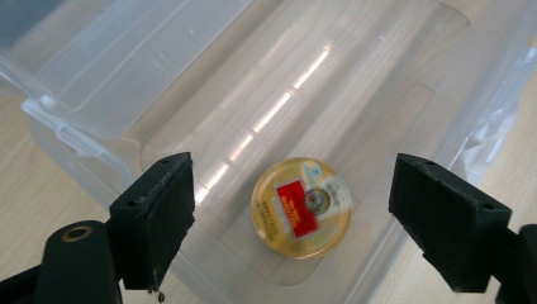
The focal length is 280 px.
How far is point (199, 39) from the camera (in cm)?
27.1
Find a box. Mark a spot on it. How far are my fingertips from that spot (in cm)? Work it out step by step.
Where the fingertips would meet: at (292, 170), depth ≈ 11.4 cm
Box: at (252, 84), depth ≈ 25.4 cm
Ahead = object depth − fingertip depth = 25.4 − 11.4 = 14.0 cm
Right of the fingertips ≈ -2.4 cm
Down from the fingertips ≈ -7.0 cm
Total distance = √(ahead² + right² + down²) = √(14.0² + (-2.4)² + (-7.0)²) = 15.8 cm
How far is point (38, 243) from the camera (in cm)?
21.7
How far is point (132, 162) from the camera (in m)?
0.235
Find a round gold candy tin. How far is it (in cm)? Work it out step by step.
Pixel: (300, 198)
Edge pixels: (301, 158), (301, 259)
Apparent size = 259 − 158 = 101 px
Physical size ≈ 7.5 cm
Distance = focal length × physical size ÷ apparent size = 280 × 7.5 ÷ 101 = 20.8 cm
